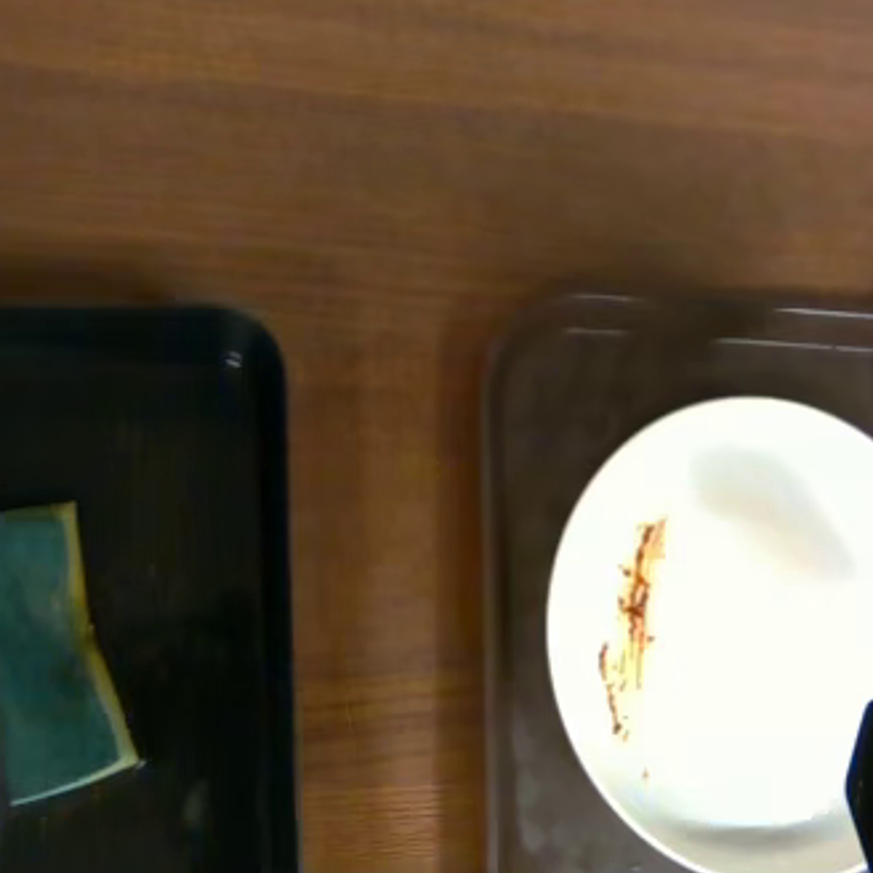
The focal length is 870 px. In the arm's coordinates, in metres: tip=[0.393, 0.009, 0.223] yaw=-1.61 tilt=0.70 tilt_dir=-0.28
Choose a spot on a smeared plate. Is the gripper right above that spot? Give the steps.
Smeared plate: pixel (813, 602)
Spot straight below the gripper: (303, 673)
Error right in the image ≈ 0.212 m
Error up in the image ≈ 0.029 m
Image right, in the arm's axes = (cos(yaw), sin(yaw)) = (cos(-1.61), sin(-1.61)) = (-0.039, -0.999)
Image up, in the arm's axes = (-sin(yaw), cos(yaw)) = (0.999, -0.039)
Move = error right × image right + error up × image up = 0.212 × (-0.039, -0.999) + 0.029 × (0.999, -0.039) = (0.021, -0.213) m
New position = tip + move = (0.393, 0.009) + (0.021, -0.213) = (0.414, -0.204) m
Length of the move = √(0.021² + (-0.213)²) = 0.214 m
Lined up (within 0.02 m)? 0.214 ≥ 0.02, so no
